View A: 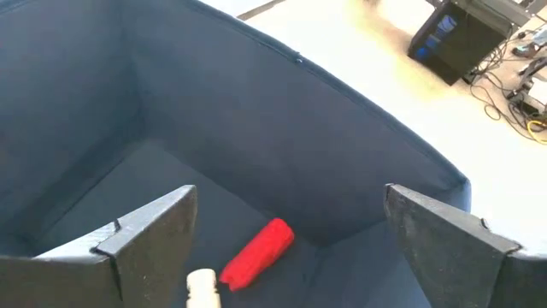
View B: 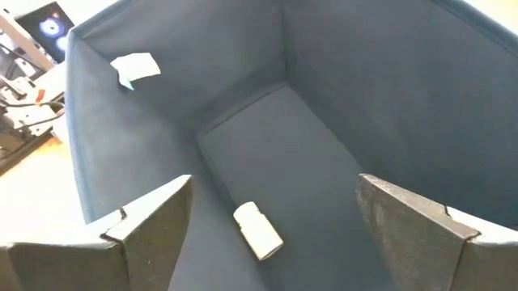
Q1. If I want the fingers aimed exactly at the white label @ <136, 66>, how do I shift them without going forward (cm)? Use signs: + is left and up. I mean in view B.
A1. (+15.3, +3.6)

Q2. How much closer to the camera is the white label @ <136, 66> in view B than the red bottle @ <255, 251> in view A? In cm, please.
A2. 6.7

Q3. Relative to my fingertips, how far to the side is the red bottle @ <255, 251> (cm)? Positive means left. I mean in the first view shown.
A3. +3.3

